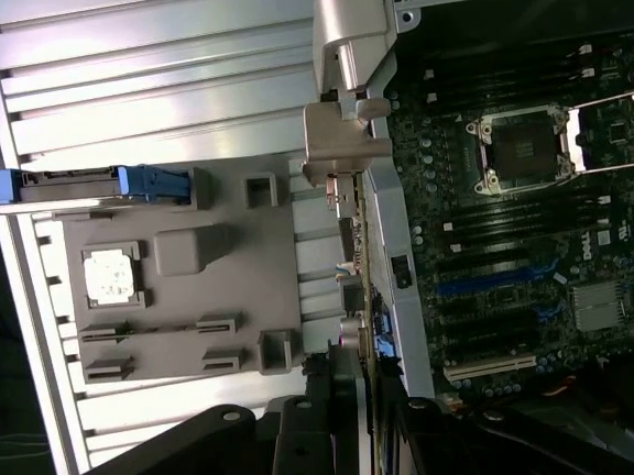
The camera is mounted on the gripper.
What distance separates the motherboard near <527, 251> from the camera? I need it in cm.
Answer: 40.3 centimeters.
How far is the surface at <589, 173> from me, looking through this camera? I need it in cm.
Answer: 39.0 centimeters.
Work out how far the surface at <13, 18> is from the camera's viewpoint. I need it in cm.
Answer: 41.1 centimeters.
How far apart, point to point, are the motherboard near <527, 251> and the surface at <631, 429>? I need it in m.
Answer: 0.164 meters.
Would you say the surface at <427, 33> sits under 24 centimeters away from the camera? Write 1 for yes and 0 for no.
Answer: 0
